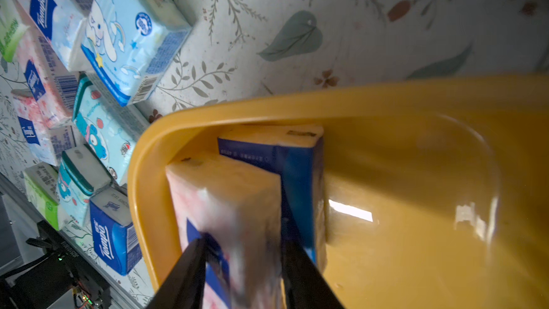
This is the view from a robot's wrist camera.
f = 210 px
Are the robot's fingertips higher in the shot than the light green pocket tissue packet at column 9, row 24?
no

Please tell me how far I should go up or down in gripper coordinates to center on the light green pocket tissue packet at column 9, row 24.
up by 8.1 cm

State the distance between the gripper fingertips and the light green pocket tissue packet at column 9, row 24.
27.9 cm

